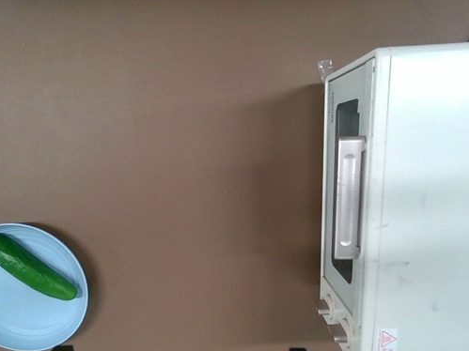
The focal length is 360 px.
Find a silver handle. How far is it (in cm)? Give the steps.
Pixel: (351, 147)
Opposite edges: (347, 259), (351, 137)
Apparent span = sqrt((351 - 347)^2 + (259 - 137)^2) = 122 px
Physical span ≈ 13.3 cm
Depth = focal length * physical span / apparent span = 360 * 13.3 / 122 = 39.2 cm
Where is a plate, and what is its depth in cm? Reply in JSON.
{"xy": [11, 314], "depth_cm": 61.8}
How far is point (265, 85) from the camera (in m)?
0.540
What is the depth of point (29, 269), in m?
0.562
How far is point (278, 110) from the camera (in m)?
0.549
